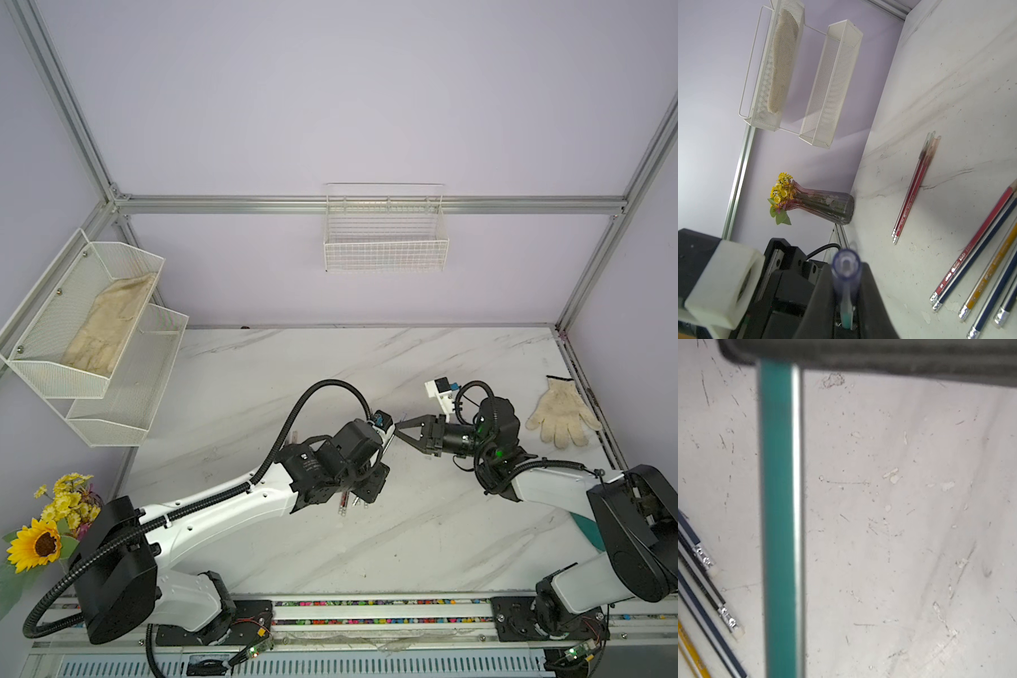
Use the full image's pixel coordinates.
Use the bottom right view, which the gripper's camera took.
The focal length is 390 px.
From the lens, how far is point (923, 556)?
25.4 centimetres

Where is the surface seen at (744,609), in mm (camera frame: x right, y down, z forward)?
(-60, 55, 218)

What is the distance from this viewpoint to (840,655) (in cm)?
23.0

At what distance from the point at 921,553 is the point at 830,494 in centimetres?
6.7

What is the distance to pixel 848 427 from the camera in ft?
0.838

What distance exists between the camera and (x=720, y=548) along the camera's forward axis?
8.63 inches

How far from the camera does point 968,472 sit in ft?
0.899

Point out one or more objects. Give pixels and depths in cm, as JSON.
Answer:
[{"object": "teal pencil", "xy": [780, 535], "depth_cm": 6.0}]

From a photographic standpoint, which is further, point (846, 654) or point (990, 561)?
point (990, 561)

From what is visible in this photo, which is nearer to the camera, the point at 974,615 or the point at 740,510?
the point at 740,510

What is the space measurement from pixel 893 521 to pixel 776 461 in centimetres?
20.0

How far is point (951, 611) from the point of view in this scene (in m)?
0.253

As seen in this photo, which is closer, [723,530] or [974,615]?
[723,530]

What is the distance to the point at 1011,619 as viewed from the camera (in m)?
0.264

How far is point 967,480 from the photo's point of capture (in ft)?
0.895

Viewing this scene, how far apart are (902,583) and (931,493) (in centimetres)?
5.9

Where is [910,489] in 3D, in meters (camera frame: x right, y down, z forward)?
(0.039, -0.011, 0.260)
